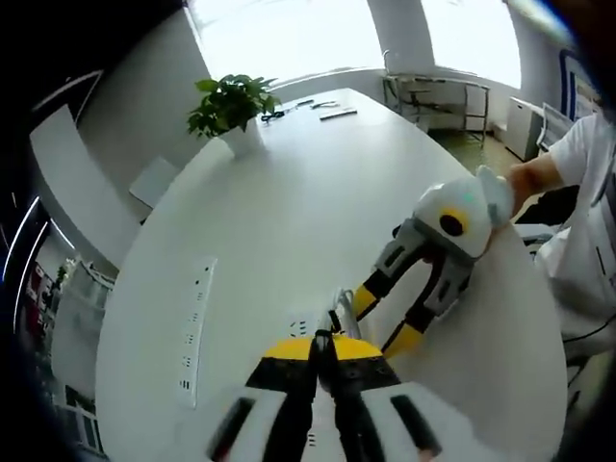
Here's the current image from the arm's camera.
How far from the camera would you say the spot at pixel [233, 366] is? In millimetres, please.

230 mm

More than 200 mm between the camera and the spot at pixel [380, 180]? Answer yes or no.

Yes

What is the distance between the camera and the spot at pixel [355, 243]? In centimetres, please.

31.5 cm

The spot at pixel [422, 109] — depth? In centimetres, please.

154.6 cm

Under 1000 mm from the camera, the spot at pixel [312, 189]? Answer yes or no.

Yes

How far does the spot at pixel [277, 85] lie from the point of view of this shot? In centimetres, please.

162.3 cm

